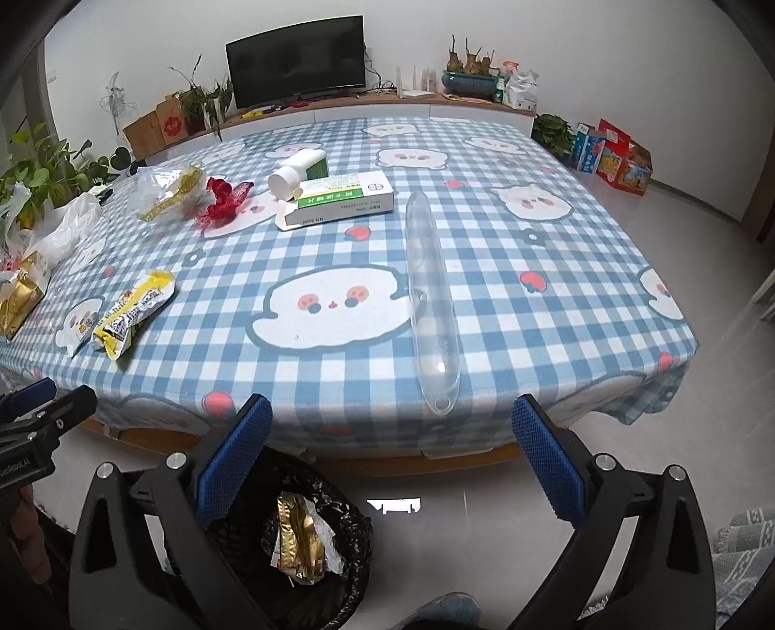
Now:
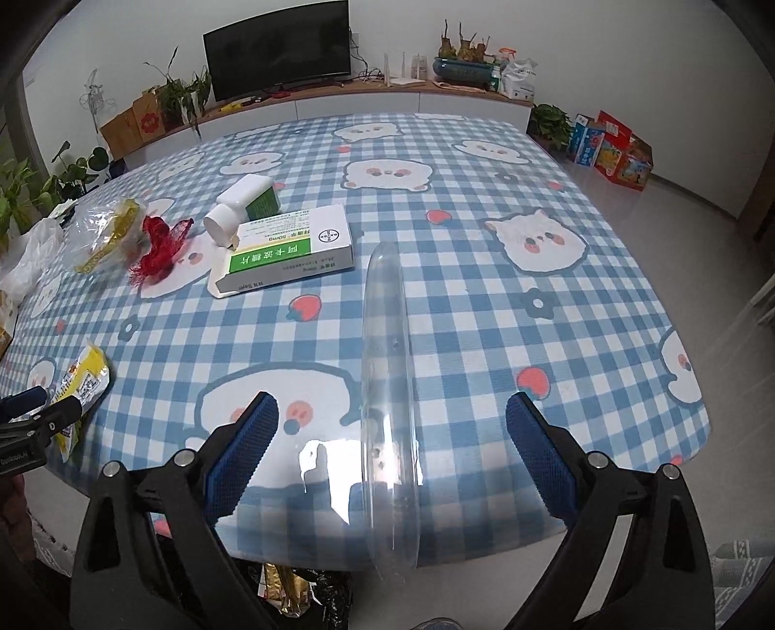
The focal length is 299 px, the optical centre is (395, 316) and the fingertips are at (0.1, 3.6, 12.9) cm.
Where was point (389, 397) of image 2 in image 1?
[427, 282]
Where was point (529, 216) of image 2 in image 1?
[524, 187]
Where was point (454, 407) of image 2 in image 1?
[474, 289]
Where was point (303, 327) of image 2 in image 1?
[358, 244]
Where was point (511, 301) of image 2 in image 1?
[512, 234]
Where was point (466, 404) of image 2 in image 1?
[483, 287]
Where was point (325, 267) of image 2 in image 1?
[372, 208]
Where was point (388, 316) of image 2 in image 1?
[422, 237]
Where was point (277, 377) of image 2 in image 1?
[339, 273]
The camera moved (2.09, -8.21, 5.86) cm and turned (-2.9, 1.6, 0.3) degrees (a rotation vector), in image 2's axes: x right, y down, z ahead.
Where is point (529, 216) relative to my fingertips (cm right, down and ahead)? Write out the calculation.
In image 1: (524, 187)
Lens distortion: too large to triangulate
Depth by eye: about 27.0 cm
Right of the camera: about 13.6 cm
Down from the camera: about -10.1 cm
From the fingertips = (right, down, depth) - fingertips = (13.6, -10.1, 27.0) - (0.1, 3.6, 12.9) = (13.5, -13.7, 14.1) cm
Between the fingers? no
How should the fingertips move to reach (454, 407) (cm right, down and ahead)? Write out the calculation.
In image 1: (474, 289)
Lens distortion: small
Without the rotation = (474, 289) rotated by (2.9, -1.6, -0.3) degrees = (465, 274)
Shift in y = 274 - 407 = -133 px
Pixels from centre = 274 - 316 = -42 px
Depth = (focal length * move down - pixels from centre * move ahead) / shift = (299 * (-8.21) - (-42) * 5.86) / (-133) = (-2454.79 - (-246.12)) / (-133) = -2208.67 / (-133) = 16.6 cm
Right of the camera: about 3.4 cm
Down from the camera: about 5.3 cm
From the fingertips = (right, down, depth) - fingertips = (3.4, 5.3, 16.6) - (0.1, 3.6, 12.9) = (3.3, 1.7, 3.7) cm
Between the fingers? no
